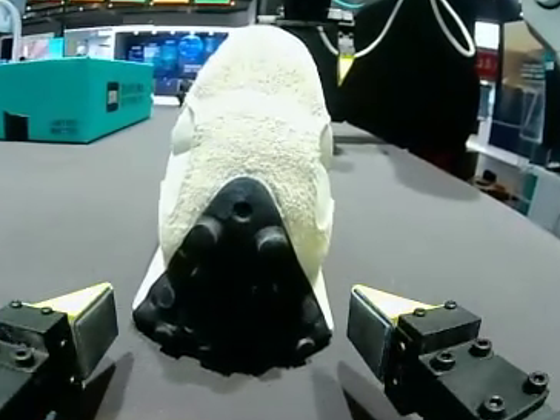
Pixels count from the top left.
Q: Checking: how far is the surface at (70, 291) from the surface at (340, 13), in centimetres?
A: Close to 45.6 centimetres.
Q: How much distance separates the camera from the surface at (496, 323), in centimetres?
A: 15.4 centimetres.
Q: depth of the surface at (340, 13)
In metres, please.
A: Depth: 0.395 metres.
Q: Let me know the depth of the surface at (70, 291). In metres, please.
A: I'd estimate 0.144 metres.
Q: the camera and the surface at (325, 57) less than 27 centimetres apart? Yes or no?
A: no
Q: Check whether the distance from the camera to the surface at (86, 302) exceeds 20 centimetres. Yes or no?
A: no
